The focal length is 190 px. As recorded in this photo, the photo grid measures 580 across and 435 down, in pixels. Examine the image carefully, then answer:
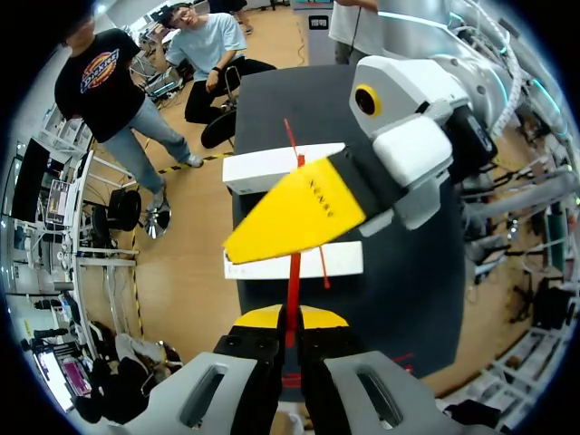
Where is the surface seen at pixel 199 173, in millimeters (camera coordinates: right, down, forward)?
(-777, -417, 1408)

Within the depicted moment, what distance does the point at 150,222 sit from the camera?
4.427ft

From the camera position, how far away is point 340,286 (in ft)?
1.477

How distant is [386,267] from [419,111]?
1.440 ft

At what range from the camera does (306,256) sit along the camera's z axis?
360 millimetres

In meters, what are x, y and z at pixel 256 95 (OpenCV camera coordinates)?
(-0.132, -0.456, 0.561)

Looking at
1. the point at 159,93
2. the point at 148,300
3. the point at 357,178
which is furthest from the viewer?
the point at 159,93

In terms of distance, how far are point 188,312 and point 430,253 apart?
159.8 centimetres

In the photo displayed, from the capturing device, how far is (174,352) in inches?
47.22

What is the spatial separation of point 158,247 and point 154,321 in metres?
0.719

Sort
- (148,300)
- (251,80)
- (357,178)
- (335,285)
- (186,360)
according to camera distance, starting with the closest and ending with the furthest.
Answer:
(357,178) → (335,285) → (251,80) → (186,360) → (148,300)

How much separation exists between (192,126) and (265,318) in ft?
6.564

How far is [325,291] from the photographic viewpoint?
452 mm

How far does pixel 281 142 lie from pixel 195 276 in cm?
122.2

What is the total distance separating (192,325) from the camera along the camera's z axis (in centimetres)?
122.9

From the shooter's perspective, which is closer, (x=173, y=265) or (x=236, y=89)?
(x=173, y=265)

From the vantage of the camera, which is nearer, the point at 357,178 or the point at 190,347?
the point at 357,178

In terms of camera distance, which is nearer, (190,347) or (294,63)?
(190,347)

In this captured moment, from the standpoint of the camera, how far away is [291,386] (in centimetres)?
41.0

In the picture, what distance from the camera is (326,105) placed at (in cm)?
52.9

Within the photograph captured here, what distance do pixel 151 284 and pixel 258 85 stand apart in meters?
1.732

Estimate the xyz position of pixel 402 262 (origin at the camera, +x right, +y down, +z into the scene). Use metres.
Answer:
(0.286, 0.100, 0.442)

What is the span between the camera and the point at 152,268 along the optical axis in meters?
1.338
